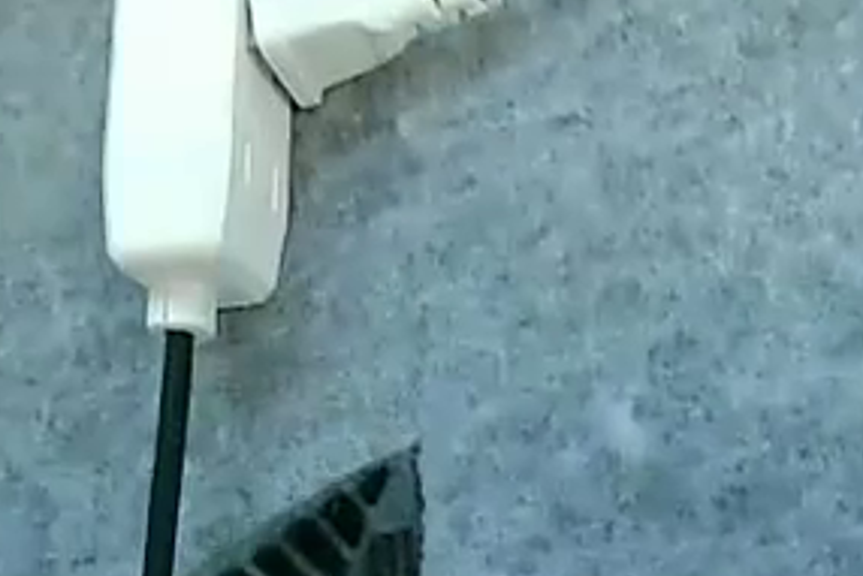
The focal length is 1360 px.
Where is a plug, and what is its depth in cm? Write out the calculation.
Location: (194, 110)
Endpoints: (104, 152), (288, 152)
Span in pixels = 288 − 104 = 184 px
True span ≈ 3.0 cm
Depth = focal length × true span ÷ span in pixels = 1360 × 3.0 ÷ 184 = 22.2 cm
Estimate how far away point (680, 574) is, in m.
0.185
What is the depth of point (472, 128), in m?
0.218
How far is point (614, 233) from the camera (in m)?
0.204
